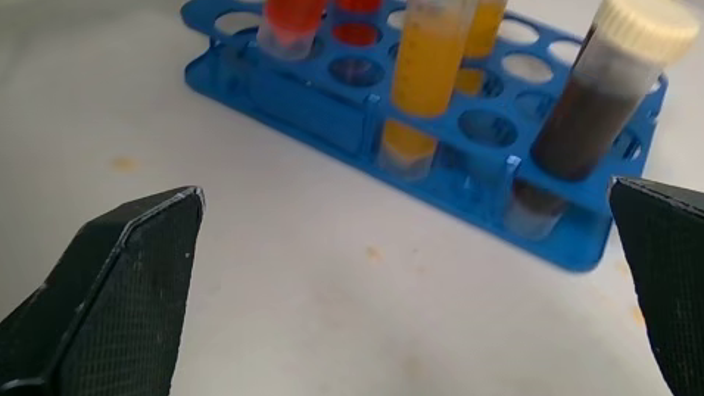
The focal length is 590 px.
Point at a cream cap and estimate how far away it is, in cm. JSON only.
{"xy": [638, 18], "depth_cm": 20.2}
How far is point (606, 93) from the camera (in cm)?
21.8
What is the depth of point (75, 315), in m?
0.06
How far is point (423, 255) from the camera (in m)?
0.27
